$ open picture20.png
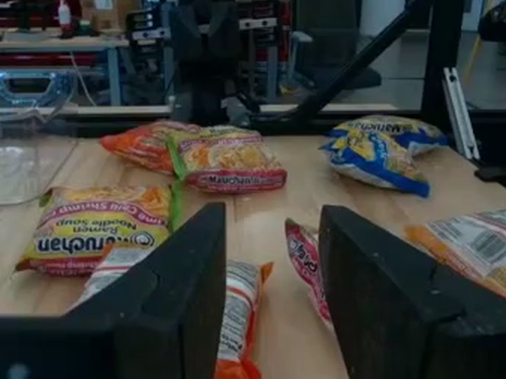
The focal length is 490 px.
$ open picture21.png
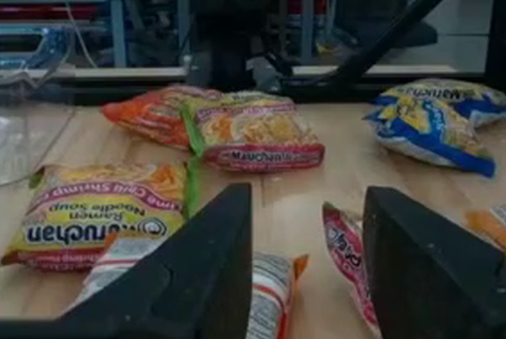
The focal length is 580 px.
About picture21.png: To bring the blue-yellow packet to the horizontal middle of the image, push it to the left.
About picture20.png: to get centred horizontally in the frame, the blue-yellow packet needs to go left.
